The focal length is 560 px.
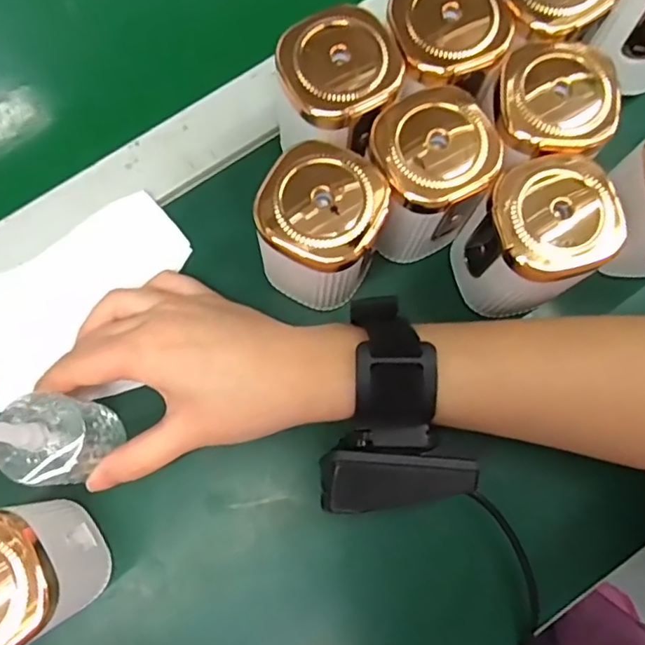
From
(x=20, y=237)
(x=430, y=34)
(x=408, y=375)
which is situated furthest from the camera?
(x=20, y=237)

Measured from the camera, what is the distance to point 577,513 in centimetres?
30.4

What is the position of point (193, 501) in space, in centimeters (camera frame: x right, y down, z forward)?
(-6.8, 9.4, 28.3)

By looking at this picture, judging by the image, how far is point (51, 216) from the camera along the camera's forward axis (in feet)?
1.02

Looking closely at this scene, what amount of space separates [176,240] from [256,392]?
0.11 metres

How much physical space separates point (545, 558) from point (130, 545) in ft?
0.74

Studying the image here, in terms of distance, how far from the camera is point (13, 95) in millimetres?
884

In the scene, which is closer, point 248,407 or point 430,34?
point 248,407

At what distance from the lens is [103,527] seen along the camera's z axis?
0.901 feet

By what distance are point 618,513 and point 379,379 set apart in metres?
0.16

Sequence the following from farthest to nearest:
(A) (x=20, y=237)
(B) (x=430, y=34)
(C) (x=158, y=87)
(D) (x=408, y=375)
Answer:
(C) (x=158, y=87), (A) (x=20, y=237), (B) (x=430, y=34), (D) (x=408, y=375)

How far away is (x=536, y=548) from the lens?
1.022ft

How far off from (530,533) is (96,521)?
237 millimetres

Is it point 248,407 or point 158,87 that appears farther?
point 158,87

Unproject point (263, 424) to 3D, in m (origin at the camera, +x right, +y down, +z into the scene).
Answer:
(-0.027, 0.047, 0.247)

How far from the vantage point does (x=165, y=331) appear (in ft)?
0.80

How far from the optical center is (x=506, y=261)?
0.25 m

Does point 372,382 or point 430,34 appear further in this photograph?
point 430,34

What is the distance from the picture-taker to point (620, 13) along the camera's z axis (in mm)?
291

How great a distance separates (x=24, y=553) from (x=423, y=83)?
266 millimetres

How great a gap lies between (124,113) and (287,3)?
34.9cm

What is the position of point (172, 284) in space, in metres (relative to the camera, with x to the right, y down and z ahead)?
(-0.079, -0.019, 0.289)

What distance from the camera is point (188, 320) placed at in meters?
0.25
